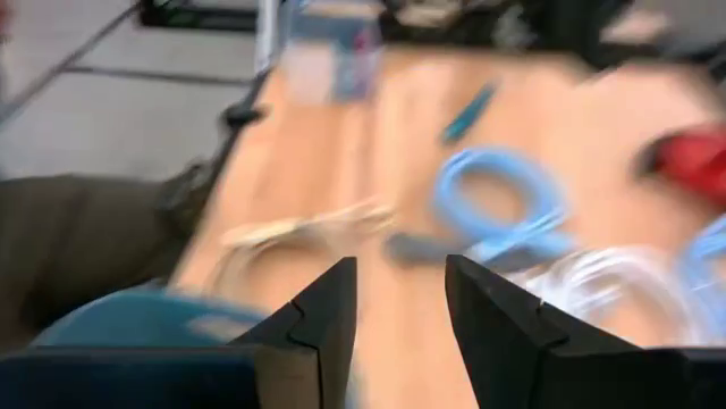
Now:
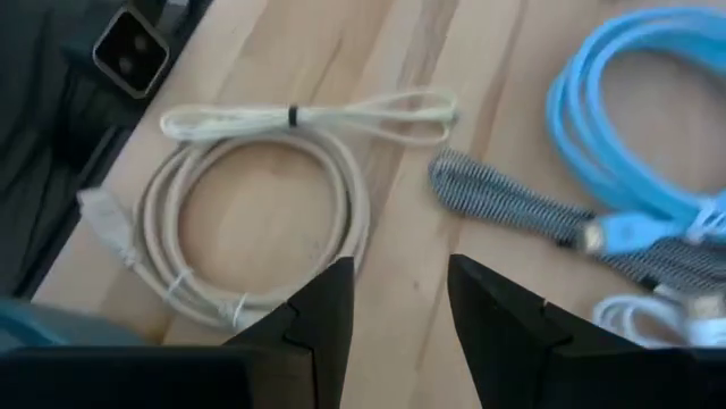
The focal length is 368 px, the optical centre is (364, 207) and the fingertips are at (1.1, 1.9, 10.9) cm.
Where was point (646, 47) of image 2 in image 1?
[483, 162]
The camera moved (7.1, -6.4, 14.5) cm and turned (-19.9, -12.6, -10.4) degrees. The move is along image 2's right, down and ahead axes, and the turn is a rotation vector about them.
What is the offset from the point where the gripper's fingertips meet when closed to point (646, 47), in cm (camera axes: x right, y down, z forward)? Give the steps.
Match in image 1: (483, 162)
Lens distortion: small, but the shift is too small to rely on once the turn is undone
Depth by eye ≈ 22.4 cm
Right of the camera ≈ 17.4 cm
Down from the camera ≈ -9.9 cm
Offset = (right, down, depth) - fingertips = (17.4, -9.9, 22.4) - (1.1, 1.9, 10.9) = (16.3, -11.8, 11.5) cm
Would the fingertips close on that exact spot? no
